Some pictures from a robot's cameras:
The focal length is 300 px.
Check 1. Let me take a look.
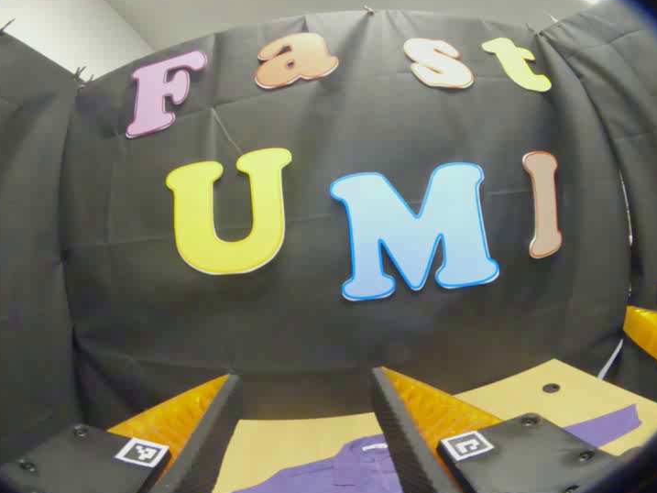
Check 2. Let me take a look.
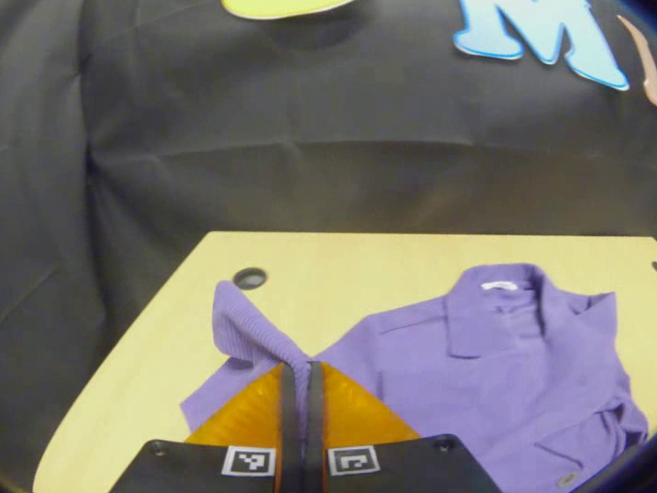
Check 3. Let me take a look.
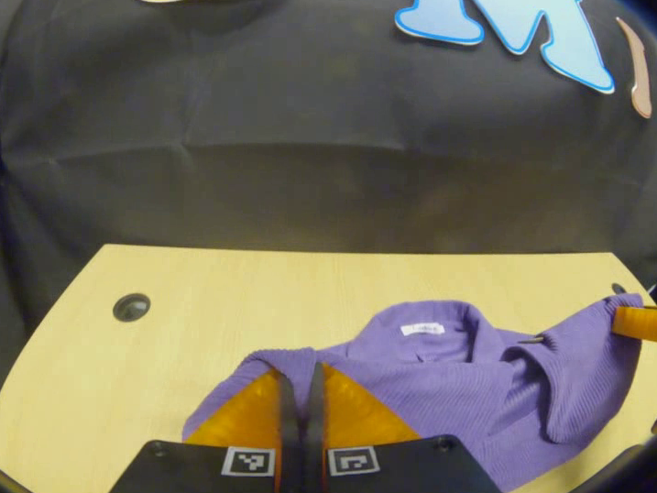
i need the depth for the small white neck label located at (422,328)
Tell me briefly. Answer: Approximately 12.9 inches.
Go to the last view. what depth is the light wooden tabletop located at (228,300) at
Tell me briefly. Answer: Close to 15.0 inches.
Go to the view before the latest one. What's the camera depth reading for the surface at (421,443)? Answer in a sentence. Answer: That's 2.7 inches.
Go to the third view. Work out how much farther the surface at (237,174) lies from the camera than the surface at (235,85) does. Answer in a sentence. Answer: My estimate is 2.6 inches.
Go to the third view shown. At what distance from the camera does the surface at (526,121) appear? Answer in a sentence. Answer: The depth is 13.2 inches.
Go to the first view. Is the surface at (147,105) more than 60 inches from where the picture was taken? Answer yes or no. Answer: No
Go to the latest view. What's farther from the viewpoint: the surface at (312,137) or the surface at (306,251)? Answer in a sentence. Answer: The surface at (306,251) is deeper.
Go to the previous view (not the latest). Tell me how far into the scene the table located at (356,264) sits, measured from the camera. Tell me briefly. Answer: 19.2 inches.
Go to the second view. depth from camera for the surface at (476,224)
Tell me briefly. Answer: About 20.9 inches.
